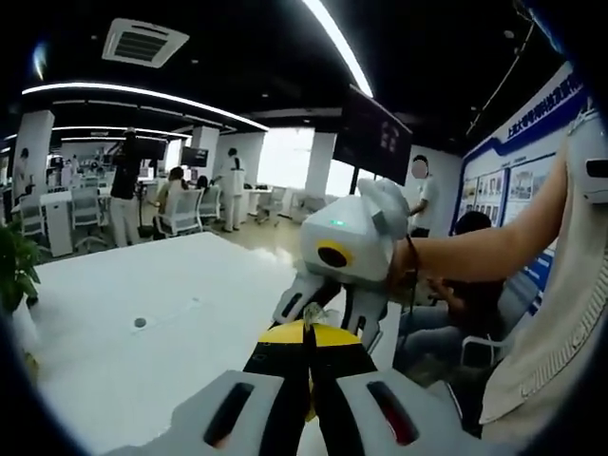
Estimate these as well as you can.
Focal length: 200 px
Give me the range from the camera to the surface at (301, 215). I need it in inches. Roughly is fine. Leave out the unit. 198
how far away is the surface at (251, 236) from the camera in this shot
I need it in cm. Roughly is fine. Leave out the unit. 374
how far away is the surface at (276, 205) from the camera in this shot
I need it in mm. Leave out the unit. 4887
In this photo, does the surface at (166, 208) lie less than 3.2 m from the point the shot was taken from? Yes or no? Yes.
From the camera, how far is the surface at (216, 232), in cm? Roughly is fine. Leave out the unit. 351
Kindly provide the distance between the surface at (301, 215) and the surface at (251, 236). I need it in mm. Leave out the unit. 1654
